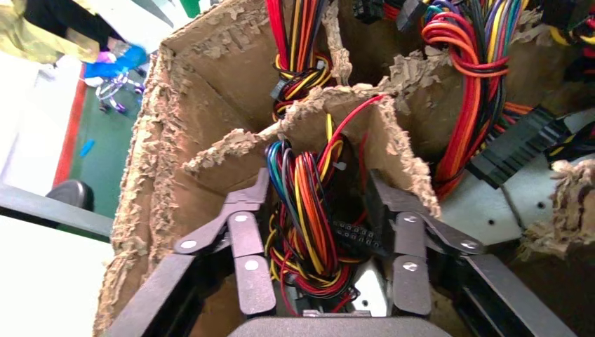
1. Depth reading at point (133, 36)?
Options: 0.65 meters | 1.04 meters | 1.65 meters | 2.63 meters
1.65 meters
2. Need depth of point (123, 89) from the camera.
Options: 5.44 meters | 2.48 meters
2.48 meters
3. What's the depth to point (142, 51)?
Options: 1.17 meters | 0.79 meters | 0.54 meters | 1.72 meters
1.72 meters
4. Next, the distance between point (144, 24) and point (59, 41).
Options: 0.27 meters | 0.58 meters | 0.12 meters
0.58 meters
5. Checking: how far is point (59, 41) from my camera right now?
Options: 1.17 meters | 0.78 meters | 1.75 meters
1.75 meters
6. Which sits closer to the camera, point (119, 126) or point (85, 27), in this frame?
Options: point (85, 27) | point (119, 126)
point (85, 27)
